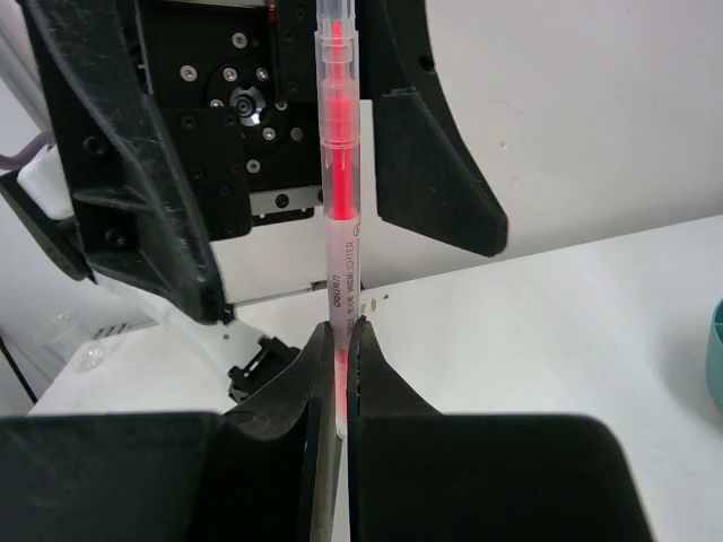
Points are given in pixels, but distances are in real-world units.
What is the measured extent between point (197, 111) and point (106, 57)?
42 mm

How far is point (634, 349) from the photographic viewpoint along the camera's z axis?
1.661 feet

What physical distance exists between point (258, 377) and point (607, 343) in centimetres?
40.3

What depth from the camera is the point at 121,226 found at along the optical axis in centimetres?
15.0

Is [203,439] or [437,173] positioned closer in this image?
[203,439]

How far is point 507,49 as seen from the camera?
56.6 centimetres

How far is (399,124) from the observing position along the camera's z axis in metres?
0.168

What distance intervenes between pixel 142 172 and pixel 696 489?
0.484 m

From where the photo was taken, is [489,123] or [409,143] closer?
[409,143]

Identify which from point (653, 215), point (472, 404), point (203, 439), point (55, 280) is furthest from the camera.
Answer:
point (55, 280)

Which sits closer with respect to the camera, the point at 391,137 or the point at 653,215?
the point at 391,137

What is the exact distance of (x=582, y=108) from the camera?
23.64 inches

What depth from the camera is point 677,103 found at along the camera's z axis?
588 mm

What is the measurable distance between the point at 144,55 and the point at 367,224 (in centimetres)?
60.9

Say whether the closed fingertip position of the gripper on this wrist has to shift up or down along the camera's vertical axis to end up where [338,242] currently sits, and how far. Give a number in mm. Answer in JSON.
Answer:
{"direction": "up", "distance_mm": 28}

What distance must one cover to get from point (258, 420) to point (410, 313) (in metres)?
0.618

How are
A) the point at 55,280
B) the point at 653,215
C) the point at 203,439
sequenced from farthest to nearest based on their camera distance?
the point at 55,280 → the point at 653,215 → the point at 203,439

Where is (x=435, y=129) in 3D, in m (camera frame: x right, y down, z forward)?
(0.025, -0.050, 0.154)

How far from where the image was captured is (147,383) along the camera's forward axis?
29.62 inches

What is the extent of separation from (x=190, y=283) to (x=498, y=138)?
2.002 feet

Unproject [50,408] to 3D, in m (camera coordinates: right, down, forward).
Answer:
(-0.559, 0.239, 0.787)

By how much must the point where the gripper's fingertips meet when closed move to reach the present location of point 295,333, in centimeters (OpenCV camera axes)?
(-10.5, 7.7, 57.6)

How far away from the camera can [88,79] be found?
0.112 m

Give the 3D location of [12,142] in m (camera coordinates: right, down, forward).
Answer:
(-0.560, -0.209, 0.704)

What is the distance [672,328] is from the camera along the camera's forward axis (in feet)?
1.683

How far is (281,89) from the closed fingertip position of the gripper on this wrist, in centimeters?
9.8

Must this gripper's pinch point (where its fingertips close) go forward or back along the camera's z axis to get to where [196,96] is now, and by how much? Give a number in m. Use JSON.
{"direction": "forward", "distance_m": 0.019}
